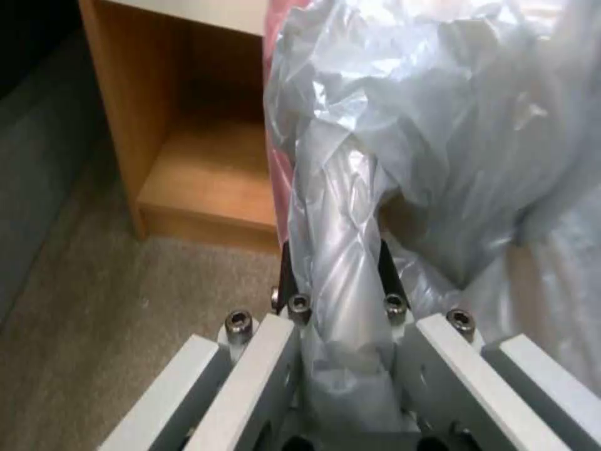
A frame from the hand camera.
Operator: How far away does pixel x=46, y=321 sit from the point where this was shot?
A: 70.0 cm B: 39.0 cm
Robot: B
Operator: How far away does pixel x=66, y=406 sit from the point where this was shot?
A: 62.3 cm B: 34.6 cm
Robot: B
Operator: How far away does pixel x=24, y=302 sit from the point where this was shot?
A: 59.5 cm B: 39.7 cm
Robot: B
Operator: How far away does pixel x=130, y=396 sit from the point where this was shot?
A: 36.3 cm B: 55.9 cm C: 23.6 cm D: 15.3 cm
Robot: A
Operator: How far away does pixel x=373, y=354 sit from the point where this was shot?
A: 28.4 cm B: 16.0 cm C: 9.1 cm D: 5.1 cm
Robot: C
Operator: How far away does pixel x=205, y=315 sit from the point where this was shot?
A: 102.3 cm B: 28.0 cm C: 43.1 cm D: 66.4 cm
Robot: C
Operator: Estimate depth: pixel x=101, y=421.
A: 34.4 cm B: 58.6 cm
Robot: A
